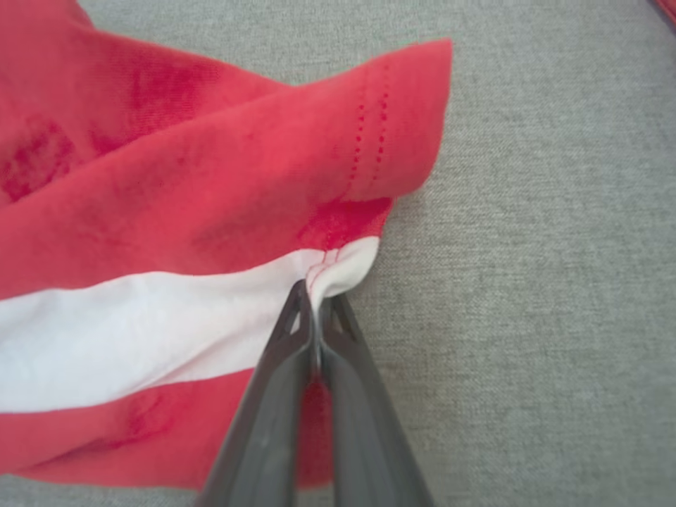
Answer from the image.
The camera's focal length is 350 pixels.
**Question:** How far from the surface at (x=471, y=431) is the surface at (x=138, y=284)?
**Answer:** 104 mm

**Question:** How far from the surface at (x=405, y=202) is the surface at (x=268, y=270)?
**Answer:** 49 mm

**Question:** How far from the surface at (x=634, y=236) is the surface at (x=640, y=473)?
**Answer:** 65 mm

**Question:** The surface at (x=405, y=202) and the surface at (x=471, y=431): which is further from the camera?
**Answer:** the surface at (x=405, y=202)

**Question:** Along the viewing direction, how far away is the surface at (x=268, y=270)?
**Answer:** 105 mm

**Question:** Tell me the distance from the viewpoint to the surface at (x=616, y=408).
**Answer:** 86 mm

